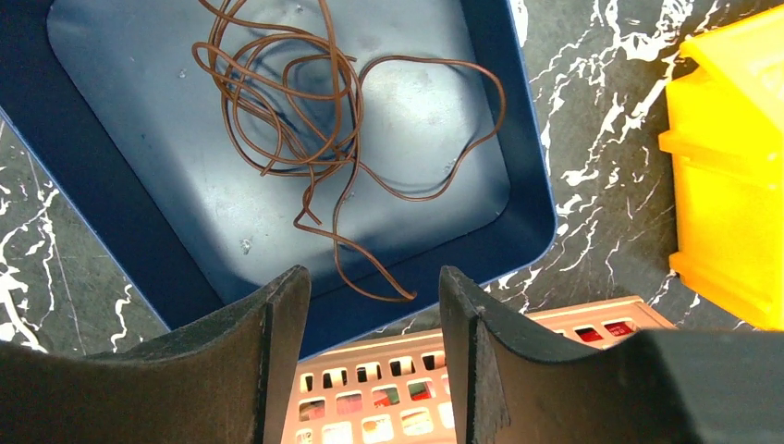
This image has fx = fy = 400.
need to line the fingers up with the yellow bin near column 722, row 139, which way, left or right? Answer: right
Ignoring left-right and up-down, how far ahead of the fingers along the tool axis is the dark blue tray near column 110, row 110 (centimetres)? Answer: 8.3 cm
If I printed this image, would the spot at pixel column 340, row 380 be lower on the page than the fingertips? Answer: yes
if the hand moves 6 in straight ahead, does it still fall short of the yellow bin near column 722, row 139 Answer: no
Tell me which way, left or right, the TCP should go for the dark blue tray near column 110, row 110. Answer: left
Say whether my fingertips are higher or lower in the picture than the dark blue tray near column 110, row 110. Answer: lower
